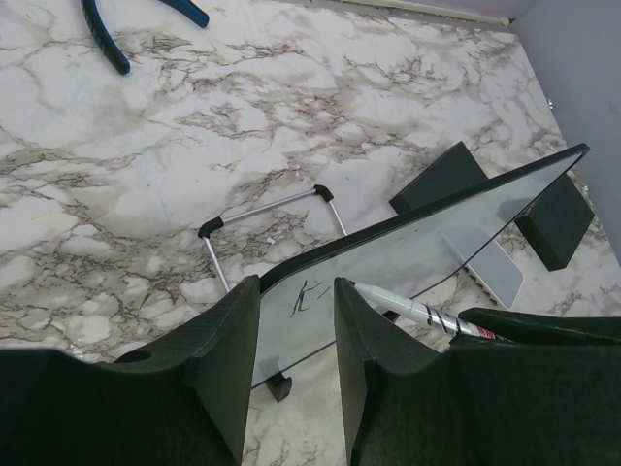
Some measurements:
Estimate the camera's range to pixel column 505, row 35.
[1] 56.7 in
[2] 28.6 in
2
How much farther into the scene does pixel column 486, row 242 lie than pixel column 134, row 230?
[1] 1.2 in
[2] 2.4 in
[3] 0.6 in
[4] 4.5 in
2
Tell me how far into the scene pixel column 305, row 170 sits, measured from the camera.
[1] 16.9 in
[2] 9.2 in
1
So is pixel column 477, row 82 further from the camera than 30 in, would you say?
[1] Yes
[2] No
2
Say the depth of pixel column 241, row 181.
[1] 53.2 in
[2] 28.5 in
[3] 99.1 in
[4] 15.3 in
4
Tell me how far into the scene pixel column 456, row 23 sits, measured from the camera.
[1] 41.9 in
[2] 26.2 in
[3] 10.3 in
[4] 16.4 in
2
